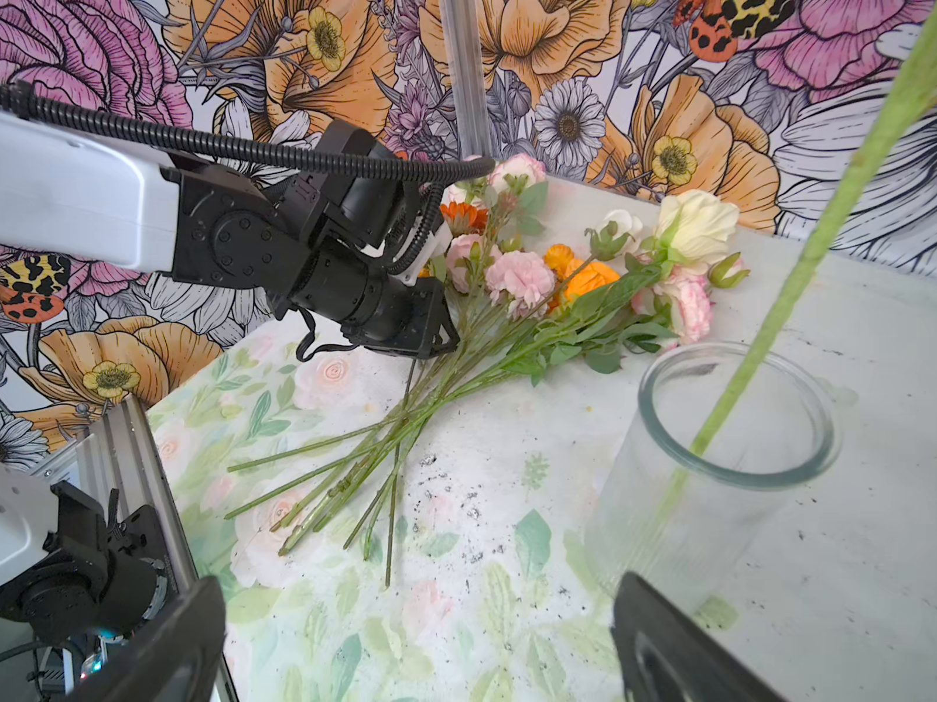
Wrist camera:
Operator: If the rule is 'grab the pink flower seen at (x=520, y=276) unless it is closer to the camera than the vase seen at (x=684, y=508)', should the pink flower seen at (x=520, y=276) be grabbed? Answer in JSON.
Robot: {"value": "yes"}
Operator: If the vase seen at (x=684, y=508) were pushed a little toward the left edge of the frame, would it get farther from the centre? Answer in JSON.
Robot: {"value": "no"}
